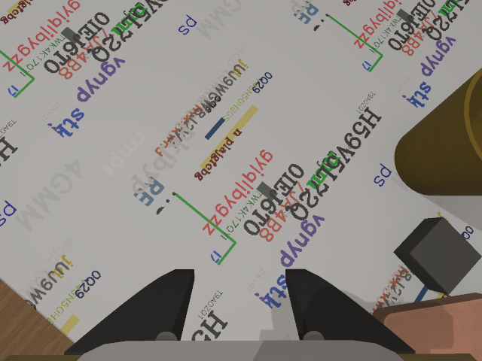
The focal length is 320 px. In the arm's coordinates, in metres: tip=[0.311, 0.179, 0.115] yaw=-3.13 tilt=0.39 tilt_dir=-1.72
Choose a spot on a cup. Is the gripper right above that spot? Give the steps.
Cup: pixel (446, 146)
Going straight down, the gripper lands at: (229, 256)
Error right in the image ≈ 0.137 m
Error up in the image ≈ 0.072 m
Image right, in the arm's axes = (cos(yaw), sin(yaw)) = (cos(-3.13), sin(-3.13)) = (-1.000, -0.012)
Image up, in the arm's axes = (-sin(yaw), cos(yaw)) = (0.012, -1.000)
Move = error right · image right + error up · image up = 0.137 · (-1.000, -0.012) + 0.072 · (0.012, -1.000) = (-0.136, -0.074) m
New position = tip + move = (0.311, 0.179) + (-0.136, -0.074) = (0.175, 0.105) m
Length of the move = √((-0.136)² + (-0.074)²) = 0.155 m
Lined up (within 0.02 m)? 0.155 ≥ 0.02, so no
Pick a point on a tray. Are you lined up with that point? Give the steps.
Tray: pixel (438, 324)
Going straight down, the gripper lands at: (229, 256)
Error right in the image ≈ 0.168 m
Error up in the image ≈ -0.055 m
Image right, in the arm's axes = (cos(yaw), sin(yaw)) = (cos(-3.13), sin(-3.13)) = (-1.000, -0.012)
Image up, in the arm's axes = (-sin(yaw), cos(yaw)) = (0.012, -1.000)
Move = error right · image right + error up · image up = 0.168 · (-1.000, -0.012) + (-0.055) · (0.012, -1.000) = (-0.169, 0.053) m
New position = tip + move = (0.311, 0.179) + (-0.169, 0.053) = (0.142, 0.232) m
Length of the move = √((-0.169)² + 0.053²) = 0.177 m
Lined up (within 0.02 m)? 0.177 ≥ 0.02, so no
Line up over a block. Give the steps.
Block: pixel (437, 255)
Going straight down, the gripper lands at: (229, 256)
Error right in the image ≈ 0.160 m
Error up in the image ≈ 0.001 m
Image right, in the arm's axes = (cos(yaw), sin(yaw)) = (cos(-3.13), sin(-3.13)) = (-1.000, -0.012)
Image up, in the arm's axes = (-sin(yaw), cos(yaw)) = (0.012, -1.000)
Move = error right · image right + error up · image up = 0.160 · (-1.000, -0.012) + 0.001 · (0.012, -1.000) = (-0.160, -0.003) m
New position = tip + move = (0.311, 0.179) + (-0.160, -0.003) = (0.151, 0.176) m
Length of the move = √((-0.160)² + (-0.003)²) = 0.160 m
Lined up before the move (within 0.02 m)? 0.160 ≥ 0.02, so no
